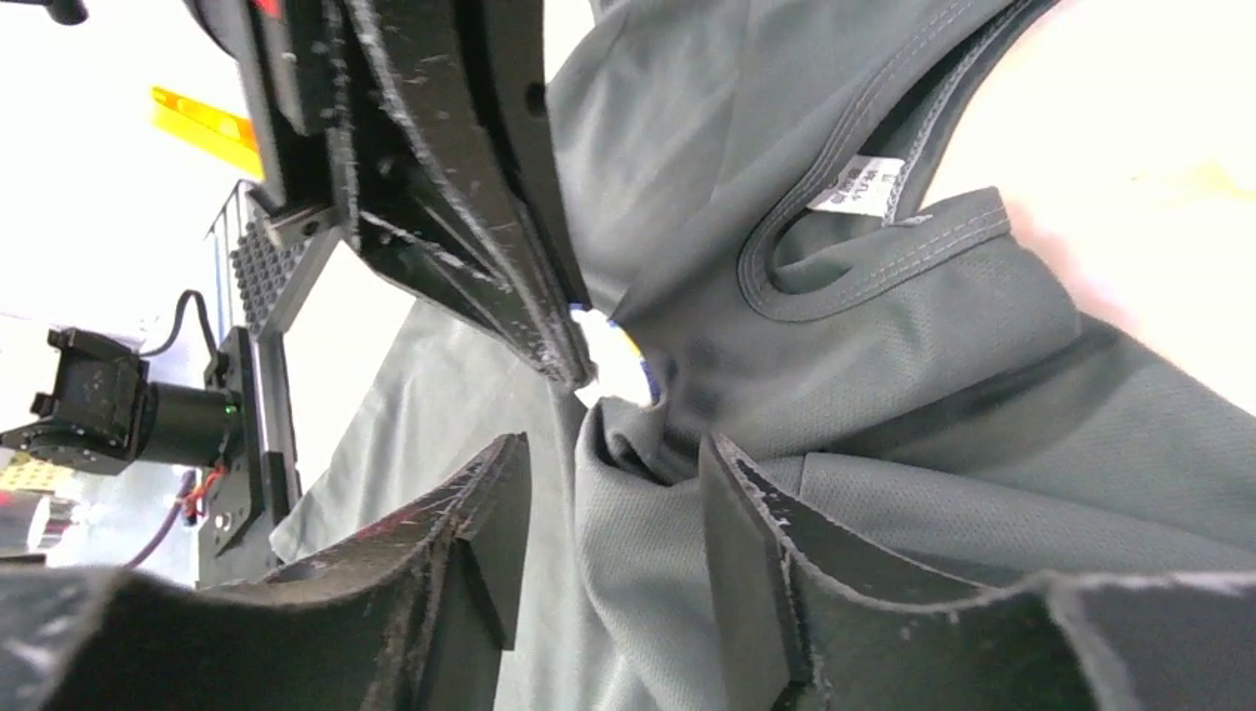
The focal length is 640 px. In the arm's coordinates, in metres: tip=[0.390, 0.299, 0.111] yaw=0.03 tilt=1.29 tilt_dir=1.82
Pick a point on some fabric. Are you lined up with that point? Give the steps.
Fabric: at (874, 344)
Spot straight below the gripper: (778, 492)
Error right in the image ~ 0.046 m
Error up in the image ~ 0.032 m
Image right, in the arm's axes = (cos(yaw), sin(yaw)) = (cos(0.03), sin(0.03)) = (1.000, 0.030)
Image up, in the arm's axes = (-sin(yaw), cos(yaw)) = (-0.030, 1.000)
Move = error right * image right + error up * image up = 0.046 * (1.000, 0.030) + 0.032 * (-0.030, 1.000) = (0.045, 0.033) m
Target = tip + move = (0.390, 0.299) + (0.045, 0.033) = (0.435, 0.332) m
Distance to move = sqrt(0.045**2 + 0.033**2) = 0.056 m
Lined up (within 0.02 m)? 0.056 >= 0.02, so no
